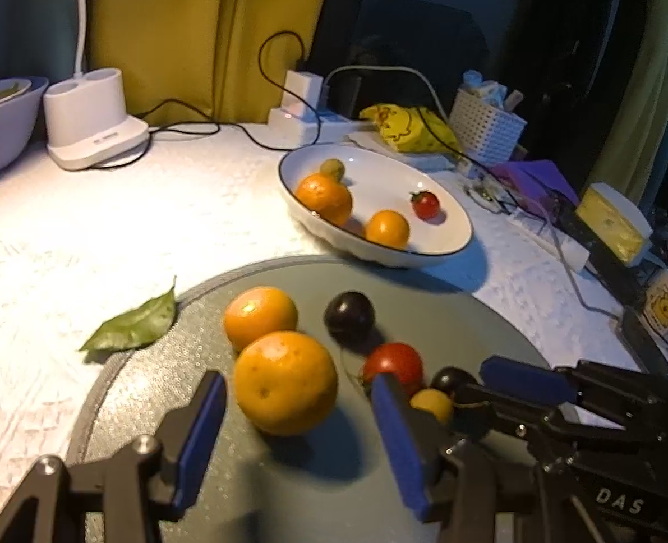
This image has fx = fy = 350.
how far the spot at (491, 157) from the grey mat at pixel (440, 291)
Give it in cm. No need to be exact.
37cm
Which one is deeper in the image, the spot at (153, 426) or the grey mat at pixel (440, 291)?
the grey mat at pixel (440, 291)
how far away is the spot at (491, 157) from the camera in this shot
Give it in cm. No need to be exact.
51cm
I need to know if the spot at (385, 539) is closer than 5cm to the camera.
no
